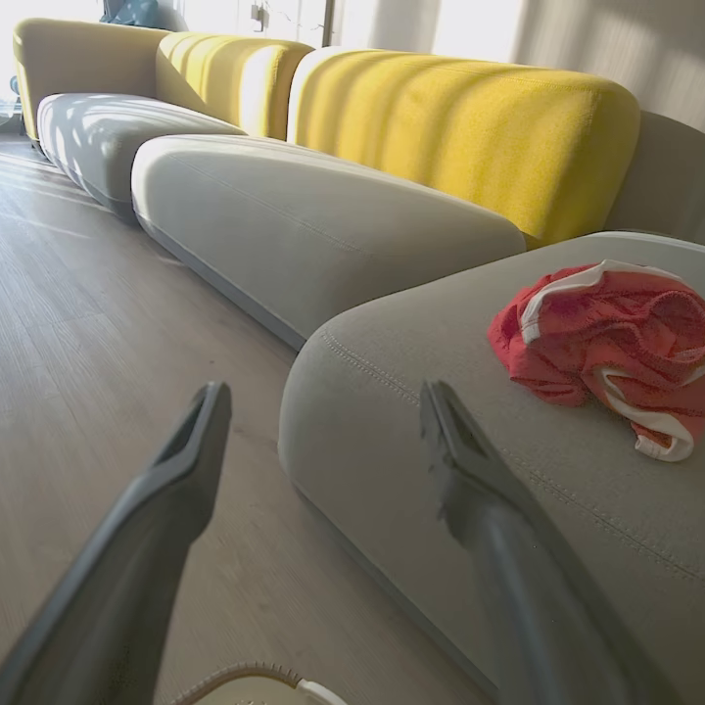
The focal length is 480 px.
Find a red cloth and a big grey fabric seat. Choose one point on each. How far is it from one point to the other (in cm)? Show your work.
Red cloth: at (622, 339), depth ≈ 43.3 cm
Big grey fabric seat: at (700, 532), depth ≈ 36.3 cm
Offset across the image ≈ 15.1 cm
Depth offset = 43.3 - 36.3 = 7.0 cm
Distance = √(offset across the image² + depth offset²) = √(15.1² + 7.0²) = 16.6 cm
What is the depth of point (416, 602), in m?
0.526
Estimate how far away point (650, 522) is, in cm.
37.5
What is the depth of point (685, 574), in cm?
34.9
